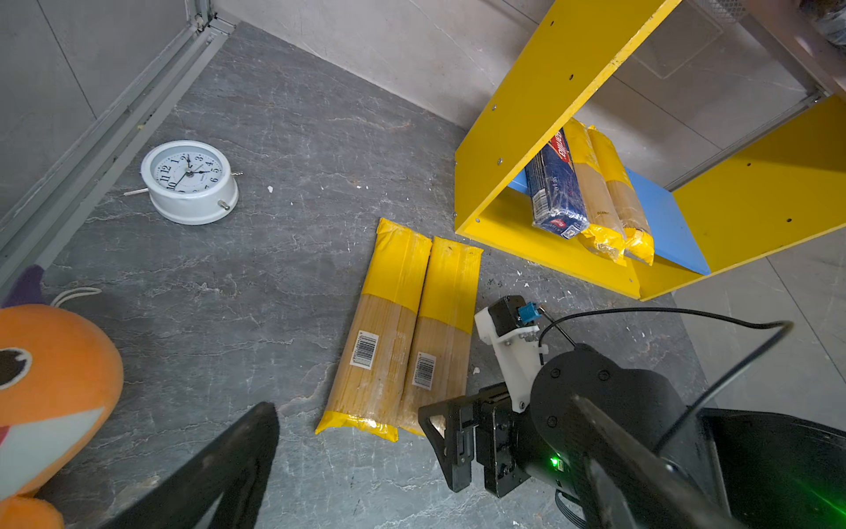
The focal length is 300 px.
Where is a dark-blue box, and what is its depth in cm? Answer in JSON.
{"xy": [559, 214], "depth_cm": 37.6}
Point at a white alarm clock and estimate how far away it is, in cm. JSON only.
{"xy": [186, 171], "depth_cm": 33.6}
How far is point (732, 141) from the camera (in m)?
0.741
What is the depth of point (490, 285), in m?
0.512
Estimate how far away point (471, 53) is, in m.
0.600
